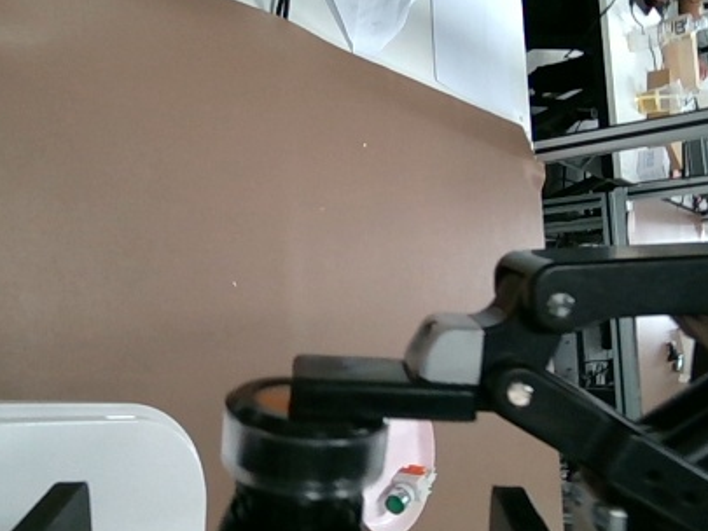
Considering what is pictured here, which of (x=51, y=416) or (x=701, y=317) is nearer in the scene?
(x=701, y=317)

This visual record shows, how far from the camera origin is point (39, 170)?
1.621 ft

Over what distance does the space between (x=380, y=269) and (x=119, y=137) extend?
0.392 metres

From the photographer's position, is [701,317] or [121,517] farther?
[121,517]

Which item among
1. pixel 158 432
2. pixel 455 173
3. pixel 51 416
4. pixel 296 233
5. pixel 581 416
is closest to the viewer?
pixel 581 416

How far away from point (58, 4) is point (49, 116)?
3.57 inches

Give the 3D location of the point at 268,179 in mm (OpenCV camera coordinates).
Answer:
(-89, -89, 698)

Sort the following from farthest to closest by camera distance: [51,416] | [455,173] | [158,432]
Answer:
1. [455,173]
2. [158,432]
3. [51,416]

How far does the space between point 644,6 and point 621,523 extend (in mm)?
2419

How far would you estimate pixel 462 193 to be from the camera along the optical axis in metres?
1.053

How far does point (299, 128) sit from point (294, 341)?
0.765 feet

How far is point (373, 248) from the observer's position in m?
0.842

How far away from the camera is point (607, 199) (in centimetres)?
191.6

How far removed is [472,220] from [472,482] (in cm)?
40.0

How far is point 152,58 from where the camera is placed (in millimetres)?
588

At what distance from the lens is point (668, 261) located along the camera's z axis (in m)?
0.177

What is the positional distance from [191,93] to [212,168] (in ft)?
0.234

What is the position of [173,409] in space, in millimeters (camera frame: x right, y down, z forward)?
(-155, 124, 576)

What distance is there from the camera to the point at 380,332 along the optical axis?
843mm

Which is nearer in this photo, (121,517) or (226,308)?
(121,517)

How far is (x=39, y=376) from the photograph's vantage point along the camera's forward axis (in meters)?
0.482

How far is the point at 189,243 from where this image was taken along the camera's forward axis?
0.605 meters

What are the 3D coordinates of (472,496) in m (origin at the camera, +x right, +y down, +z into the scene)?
(0.176, 0.345, 1.012)
